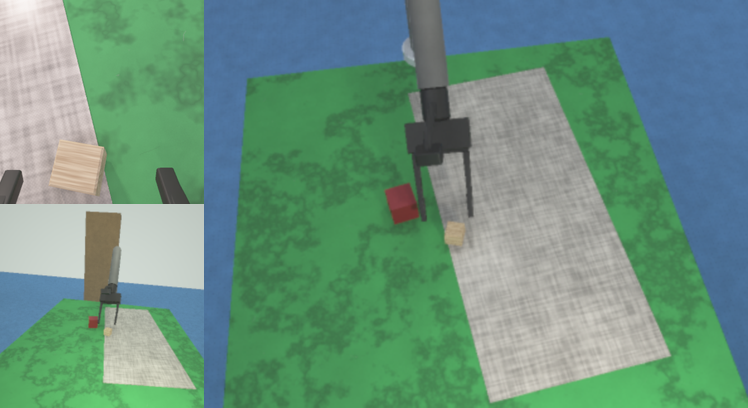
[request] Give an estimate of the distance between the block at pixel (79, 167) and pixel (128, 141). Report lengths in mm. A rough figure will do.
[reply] Roughly 52mm in a straight line.
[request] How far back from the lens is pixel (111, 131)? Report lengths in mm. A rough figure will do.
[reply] It's roughly 204mm from the lens.
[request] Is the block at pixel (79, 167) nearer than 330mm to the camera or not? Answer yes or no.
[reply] yes
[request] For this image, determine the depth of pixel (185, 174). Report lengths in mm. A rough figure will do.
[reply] It's roughly 187mm from the lens.
